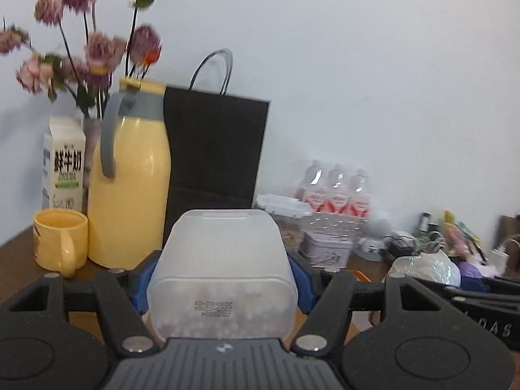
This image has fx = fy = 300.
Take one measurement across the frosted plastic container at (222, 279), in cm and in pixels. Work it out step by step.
True span ~ 5.6 cm
Opposite edges: (152, 275), (291, 274)
Apparent span = sqrt((291 - 152)**2 + (275 - 274)**2) = 139 px
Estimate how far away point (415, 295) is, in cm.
8.1
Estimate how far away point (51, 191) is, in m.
0.494
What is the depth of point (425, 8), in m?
0.640
